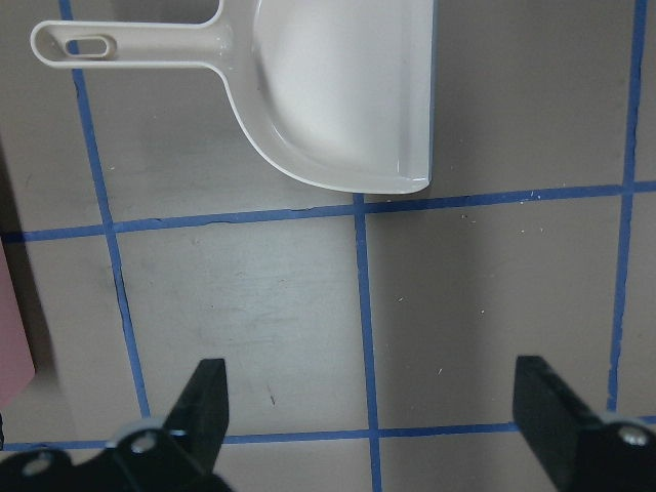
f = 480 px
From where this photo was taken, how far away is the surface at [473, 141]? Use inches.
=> It's 16.5 in away.
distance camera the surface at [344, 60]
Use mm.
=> Close to 402 mm.
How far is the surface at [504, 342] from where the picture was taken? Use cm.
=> It's 46.6 cm away.
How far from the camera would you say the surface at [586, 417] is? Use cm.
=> Approximately 10.9 cm.
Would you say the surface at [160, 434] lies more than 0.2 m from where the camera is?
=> nope
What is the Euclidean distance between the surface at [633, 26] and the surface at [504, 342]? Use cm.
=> The distance is about 29.6 cm.
